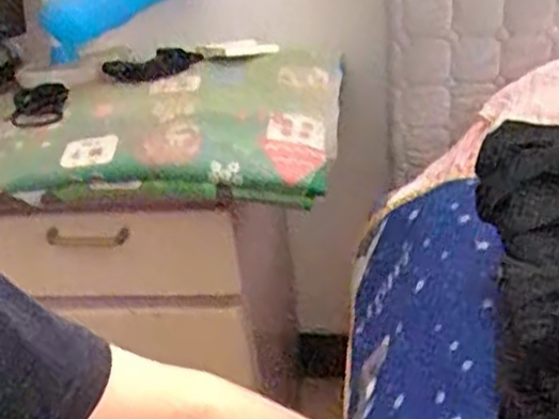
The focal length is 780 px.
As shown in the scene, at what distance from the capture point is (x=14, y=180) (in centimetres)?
102.9

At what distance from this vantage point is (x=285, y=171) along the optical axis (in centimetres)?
96.8

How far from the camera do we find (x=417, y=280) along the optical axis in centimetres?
86.1

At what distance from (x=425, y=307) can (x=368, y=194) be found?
597 mm

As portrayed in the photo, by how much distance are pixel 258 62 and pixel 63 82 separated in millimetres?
307

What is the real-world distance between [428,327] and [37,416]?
1.769 feet

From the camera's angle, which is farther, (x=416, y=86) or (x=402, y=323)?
(x=416, y=86)

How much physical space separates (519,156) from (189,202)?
1.294 feet

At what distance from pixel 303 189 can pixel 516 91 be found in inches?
15.02

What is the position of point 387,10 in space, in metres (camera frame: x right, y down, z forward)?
(0.179, -0.330, 1.295)

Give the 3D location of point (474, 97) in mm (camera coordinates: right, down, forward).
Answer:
(290, -167, 1171)

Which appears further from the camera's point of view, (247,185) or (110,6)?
(110,6)

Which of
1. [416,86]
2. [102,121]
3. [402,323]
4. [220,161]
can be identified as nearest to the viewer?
[402,323]

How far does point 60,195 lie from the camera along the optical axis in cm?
98.3

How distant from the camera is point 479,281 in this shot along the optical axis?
771mm

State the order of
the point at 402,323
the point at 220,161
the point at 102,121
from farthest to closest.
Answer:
the point at 102,121 > the point at 220,161 > the point at 402,323

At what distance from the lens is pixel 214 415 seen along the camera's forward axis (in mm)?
375

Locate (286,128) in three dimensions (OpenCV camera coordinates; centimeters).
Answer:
(1.0, -10.6, 101.6)

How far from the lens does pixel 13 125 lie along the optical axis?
1.116 m

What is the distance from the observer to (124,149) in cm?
99.4

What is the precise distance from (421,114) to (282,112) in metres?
0.308

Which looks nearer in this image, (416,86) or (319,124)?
(319,124)
